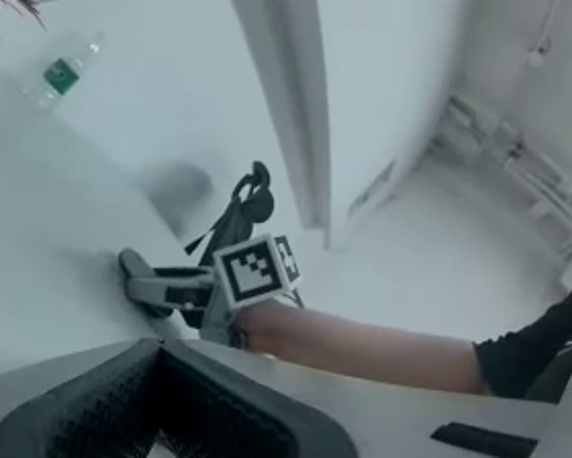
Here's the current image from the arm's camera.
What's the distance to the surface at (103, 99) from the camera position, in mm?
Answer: approximately 628 millimeters
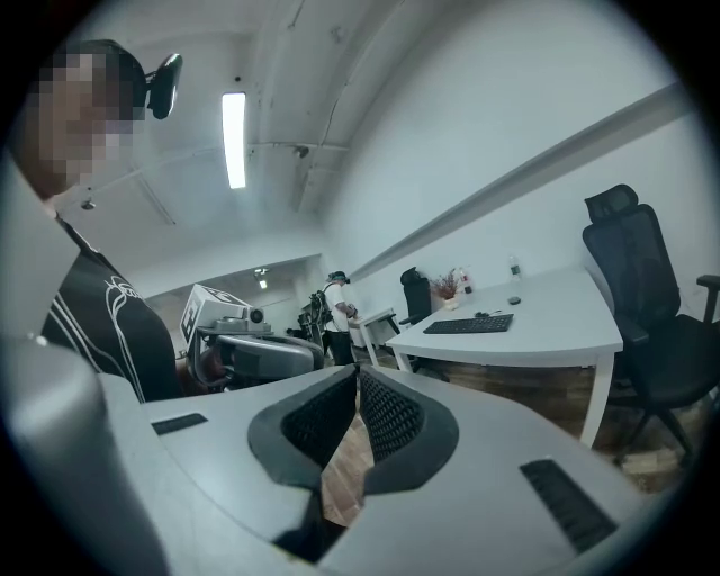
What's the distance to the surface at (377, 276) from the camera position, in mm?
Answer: approximately 2549 millimeters
